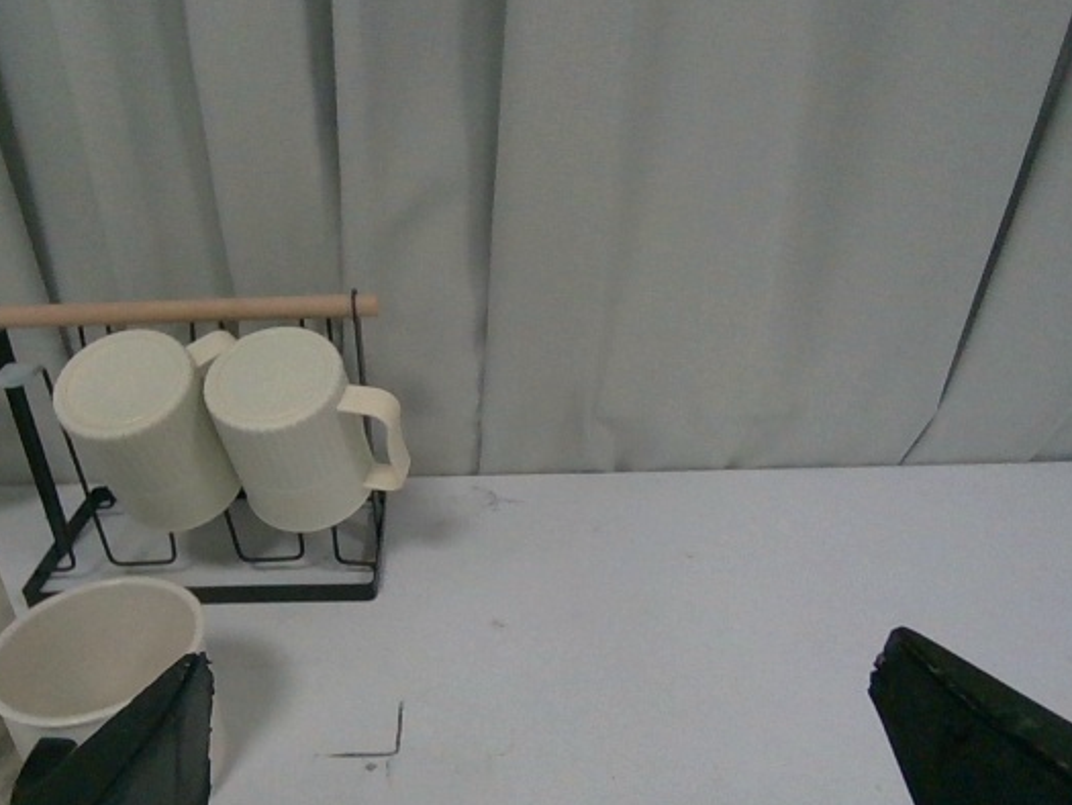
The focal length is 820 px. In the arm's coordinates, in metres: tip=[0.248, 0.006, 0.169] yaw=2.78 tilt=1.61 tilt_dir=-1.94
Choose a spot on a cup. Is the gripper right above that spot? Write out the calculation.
Cup: pixel (96, 660)
Where the gripper would land: below the picture
Error right in the picture ≈ -0.193 m
Error up in the picture ≈ 0.249 m
Picture right, in the arm's axes = (cos(yaw), sin(yaw)) = (cos(2.78), sin(2.78)) = (-0.935, 0.354)
Picture up, in the arm's axes = (-sin(yaw), cos(yaw)) = (-0.354, -0.935)
Move = error right × picture right + error up × picture up = -0.193 × (-0.935, 0.354) + 0.249 × (-0.354, -0.935) = (0.092, -0.301) m
New position = tip + move = (0.248, 0.006) + (0.092, -0.301) = (0.340, -0.295) m
Length of the move = √(0.092² + (-0.301)²) = 0.315 m
Lined up (within 0.02 m)? 0.315 ≥ 0.02, so no
